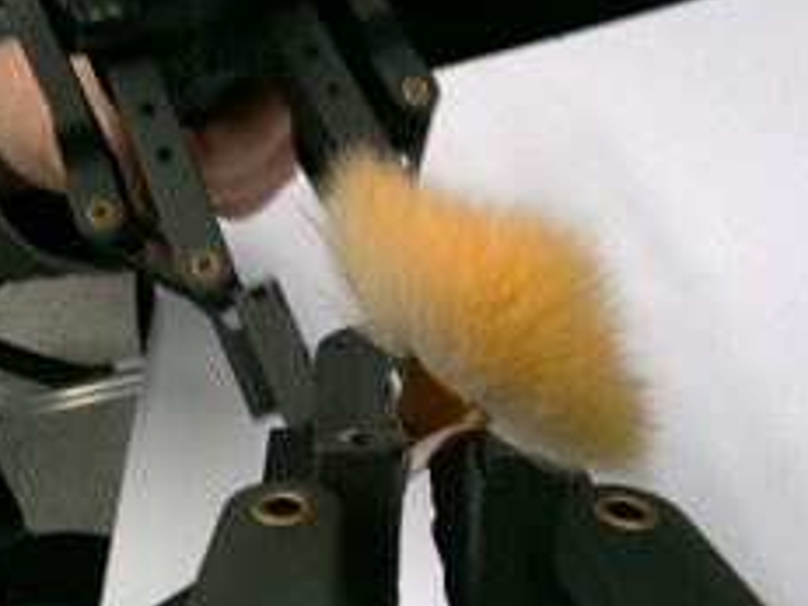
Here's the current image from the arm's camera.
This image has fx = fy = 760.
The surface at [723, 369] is 0.0 cm above the table.
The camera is 22.7 cm above the table.
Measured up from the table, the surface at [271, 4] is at 17.3 cm.
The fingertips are 14.6 cm off the table.
